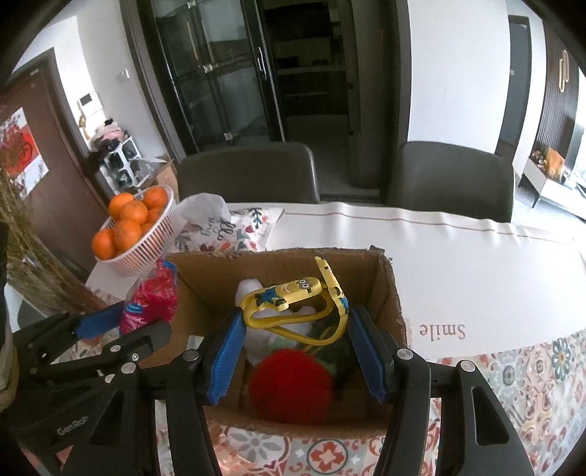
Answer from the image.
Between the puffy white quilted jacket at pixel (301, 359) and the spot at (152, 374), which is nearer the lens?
Not in view.
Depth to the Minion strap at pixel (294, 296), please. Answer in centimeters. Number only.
10.8
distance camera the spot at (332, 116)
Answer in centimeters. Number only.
259.5
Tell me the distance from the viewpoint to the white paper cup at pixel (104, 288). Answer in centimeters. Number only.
Not visible.
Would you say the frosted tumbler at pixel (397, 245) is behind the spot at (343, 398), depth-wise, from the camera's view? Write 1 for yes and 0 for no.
No frosted tumbler visible.
